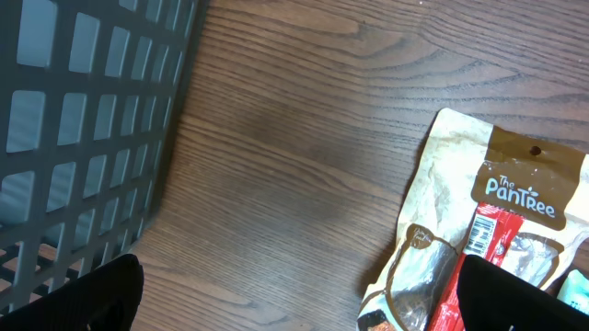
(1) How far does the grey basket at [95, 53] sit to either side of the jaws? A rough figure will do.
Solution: 0.09 m to the left
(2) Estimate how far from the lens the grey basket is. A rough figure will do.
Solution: 0.14 m
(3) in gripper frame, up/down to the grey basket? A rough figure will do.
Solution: 0.06 m up
